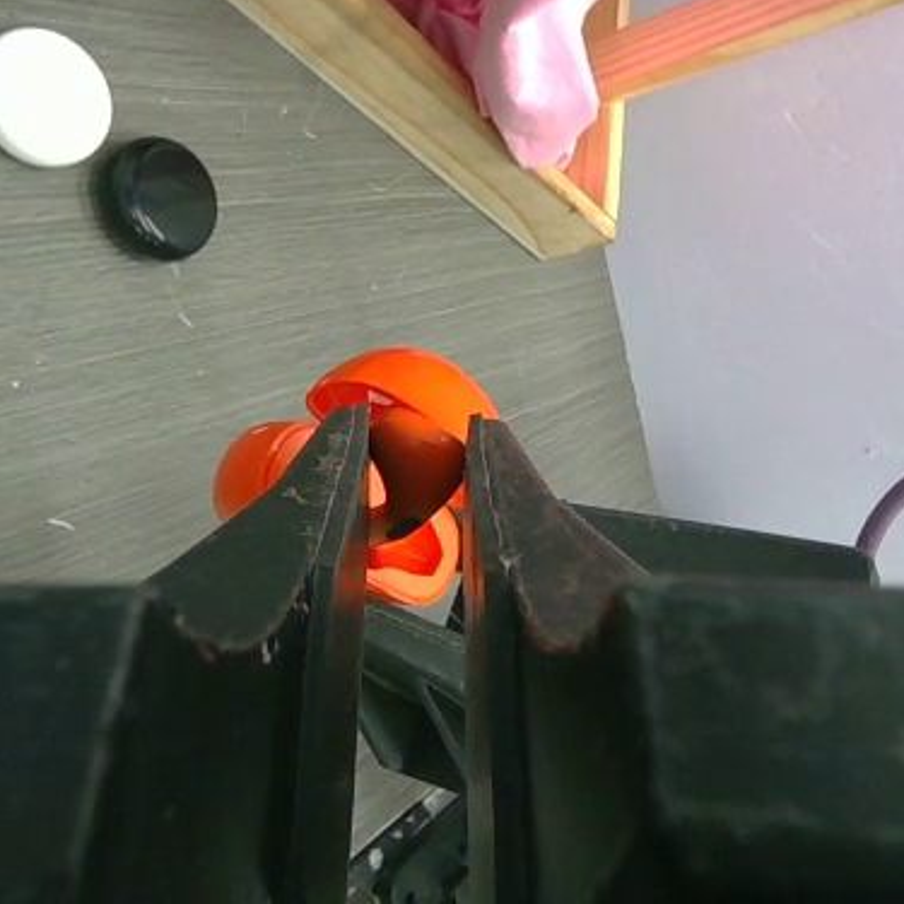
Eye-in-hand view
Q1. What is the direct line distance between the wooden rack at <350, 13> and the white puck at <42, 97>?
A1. 0.153 m

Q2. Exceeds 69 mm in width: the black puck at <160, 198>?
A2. no

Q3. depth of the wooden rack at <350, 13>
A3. 0.425 m

